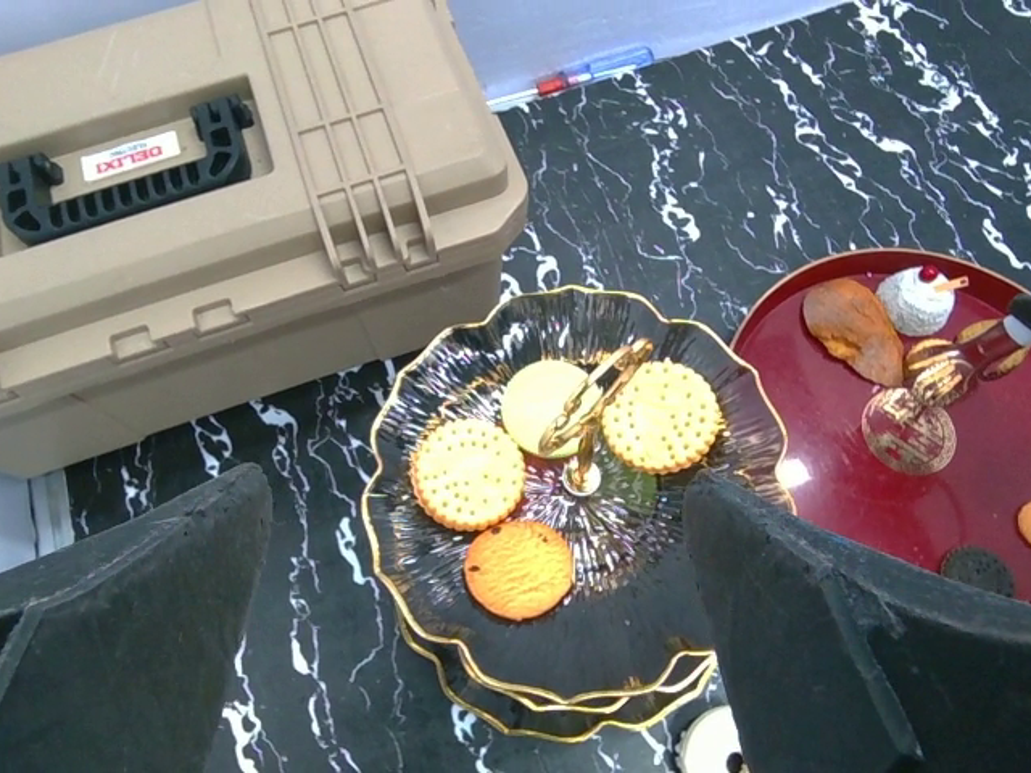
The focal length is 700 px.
Would nudging the camera rightward bring the ribbed tan plastic case near <12, 355> closer to the middle of the view?
Answer:
no
Moving the rough orange-brown pastry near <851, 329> away from the photo's centre by pushing: which side is the pusher on, left or right?
Answer:
left
If the ribbed tan plastic case near <12, 355> were pushed sideways toward the image's middle, would it go left or right?
Answer:
right
